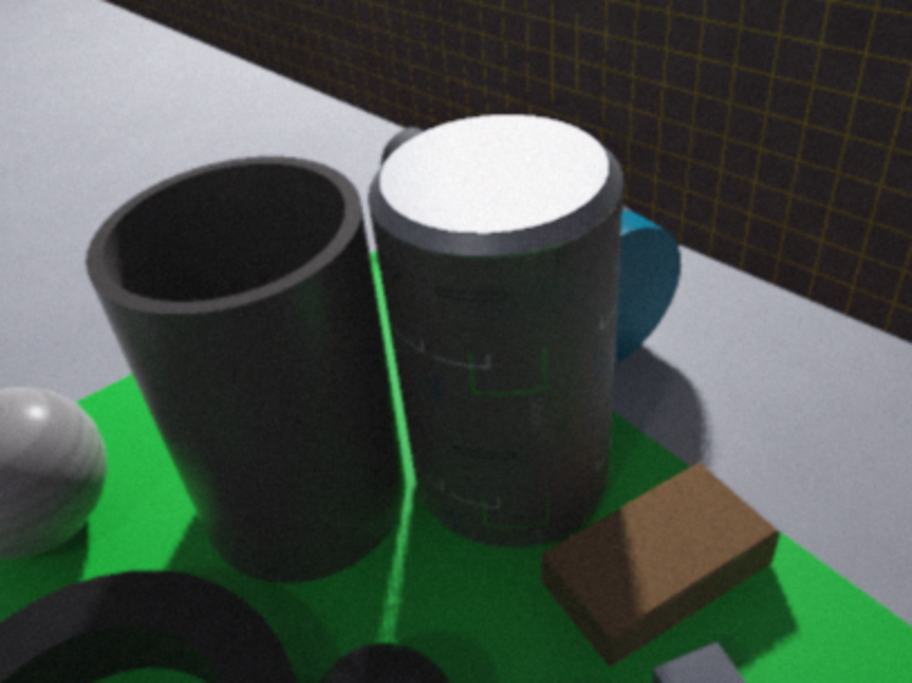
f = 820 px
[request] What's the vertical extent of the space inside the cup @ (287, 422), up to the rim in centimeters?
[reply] 11.2 cm
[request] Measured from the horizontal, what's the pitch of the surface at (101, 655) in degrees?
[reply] 90°
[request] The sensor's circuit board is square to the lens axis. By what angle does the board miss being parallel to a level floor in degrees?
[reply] 48°
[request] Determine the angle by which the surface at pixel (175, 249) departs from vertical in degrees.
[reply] 0°
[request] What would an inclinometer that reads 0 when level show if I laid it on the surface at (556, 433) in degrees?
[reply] 90°
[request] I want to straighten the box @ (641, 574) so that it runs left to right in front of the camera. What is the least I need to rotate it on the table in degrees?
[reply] 32°
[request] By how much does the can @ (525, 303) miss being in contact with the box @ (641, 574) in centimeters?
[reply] 0.8 cm
